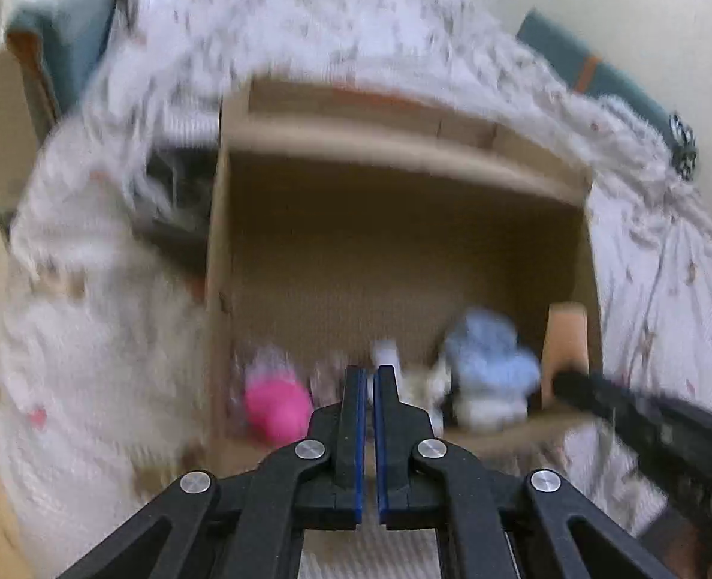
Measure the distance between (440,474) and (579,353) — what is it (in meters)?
0.132

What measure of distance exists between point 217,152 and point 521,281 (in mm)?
349

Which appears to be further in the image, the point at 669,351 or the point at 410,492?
the point at 669,351

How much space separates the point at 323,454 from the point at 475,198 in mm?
238

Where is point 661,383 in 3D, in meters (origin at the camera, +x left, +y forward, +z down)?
(-0.391, 0.343, 0.125)

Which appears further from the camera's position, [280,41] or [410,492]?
[280,41]

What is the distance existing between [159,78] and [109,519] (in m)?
0.549

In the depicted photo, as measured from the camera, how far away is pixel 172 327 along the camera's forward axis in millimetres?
287

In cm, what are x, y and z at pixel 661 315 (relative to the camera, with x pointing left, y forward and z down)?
(-47.5, 42.9, 4.6)

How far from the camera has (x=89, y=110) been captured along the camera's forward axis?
0.345 m

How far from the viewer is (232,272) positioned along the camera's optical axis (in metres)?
0.287

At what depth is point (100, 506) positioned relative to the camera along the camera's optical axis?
18.6 centimetres

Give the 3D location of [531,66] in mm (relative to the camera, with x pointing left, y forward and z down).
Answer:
(-545, 902, -691)

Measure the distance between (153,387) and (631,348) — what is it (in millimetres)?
536

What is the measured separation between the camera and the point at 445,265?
0.337m

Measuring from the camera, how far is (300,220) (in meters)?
0.307

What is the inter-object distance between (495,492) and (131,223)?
369mm

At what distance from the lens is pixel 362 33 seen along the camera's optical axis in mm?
821

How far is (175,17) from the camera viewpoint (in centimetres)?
50.5

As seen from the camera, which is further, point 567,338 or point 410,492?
point 567,338

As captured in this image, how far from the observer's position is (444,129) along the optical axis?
392 millimetres

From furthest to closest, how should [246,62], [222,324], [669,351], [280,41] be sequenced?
[280,41], [246,62], [669,351], [222,324]

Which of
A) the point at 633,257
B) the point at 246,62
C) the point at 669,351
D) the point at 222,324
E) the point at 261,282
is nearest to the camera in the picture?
the point at 222,324
